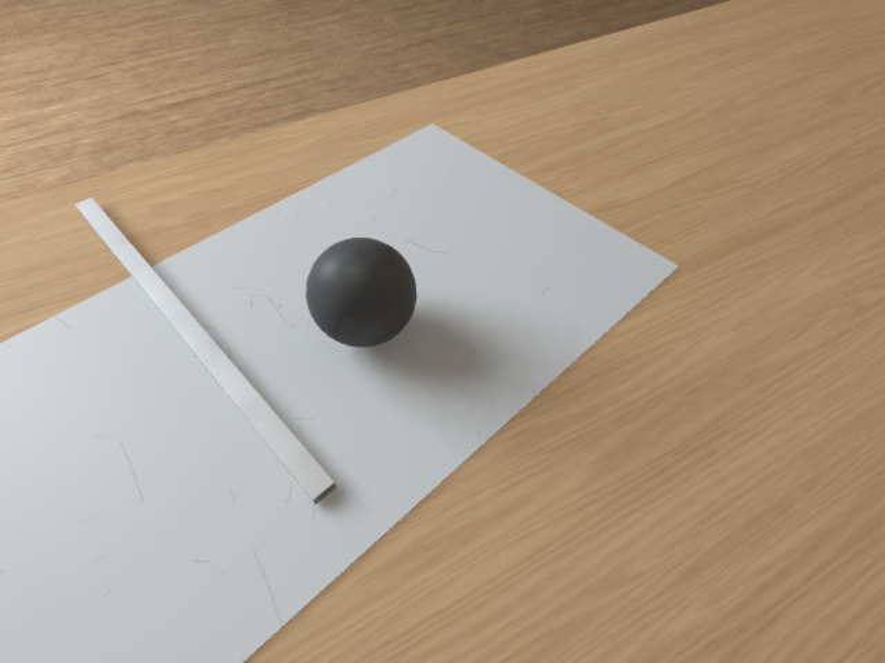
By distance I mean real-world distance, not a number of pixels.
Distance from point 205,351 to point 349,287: 4 in
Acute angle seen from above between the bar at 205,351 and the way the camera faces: 43°
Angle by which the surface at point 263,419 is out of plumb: 90°
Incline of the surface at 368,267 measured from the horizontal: 22°
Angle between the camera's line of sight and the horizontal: 52°
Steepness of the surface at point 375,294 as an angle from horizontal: 49°
